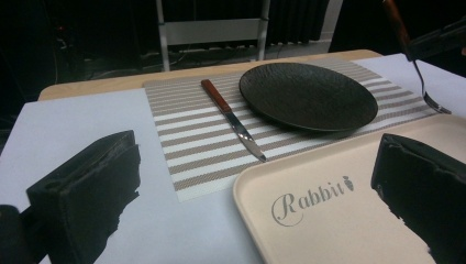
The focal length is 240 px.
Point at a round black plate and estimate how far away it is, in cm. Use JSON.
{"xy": [304, 96], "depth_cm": 38.7}
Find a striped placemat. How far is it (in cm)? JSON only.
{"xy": [208, 156], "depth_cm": 27.6}
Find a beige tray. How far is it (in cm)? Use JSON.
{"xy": [343, 230], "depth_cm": 21.0}
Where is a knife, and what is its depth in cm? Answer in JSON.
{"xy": [247, 141], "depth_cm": 29.9}
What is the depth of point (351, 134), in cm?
32.3
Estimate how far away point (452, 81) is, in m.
0.49
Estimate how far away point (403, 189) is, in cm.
7.5
